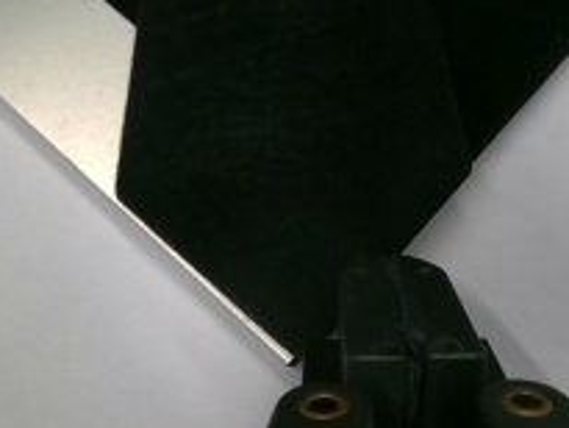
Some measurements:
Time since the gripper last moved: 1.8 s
**What depth does the camera see pixel <62, 45> at?**
About 13.6 centimeters.

**Can you tell if the sheet at <303, 107> is more than 20 centimeters away from the camera? Yes or no?**
No.

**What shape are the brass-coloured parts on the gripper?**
They are round rings with a hole in the middle.

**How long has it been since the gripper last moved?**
It has been 1.8 s since the gripper last moved.

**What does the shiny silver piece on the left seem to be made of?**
It seems to be made of metal.

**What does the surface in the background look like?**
It is a plain, smooth surface in a pale grey or off-white colour.

